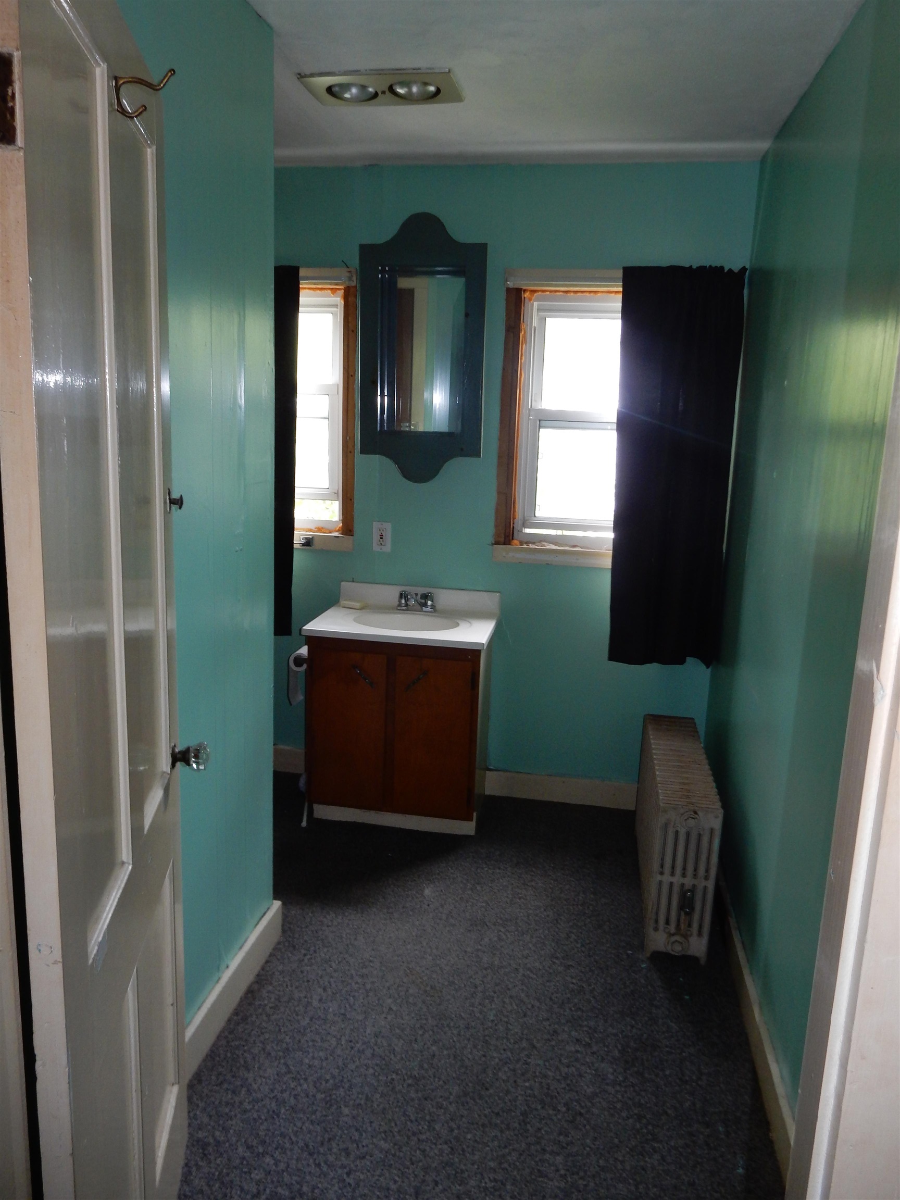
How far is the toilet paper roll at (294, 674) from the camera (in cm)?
317.0
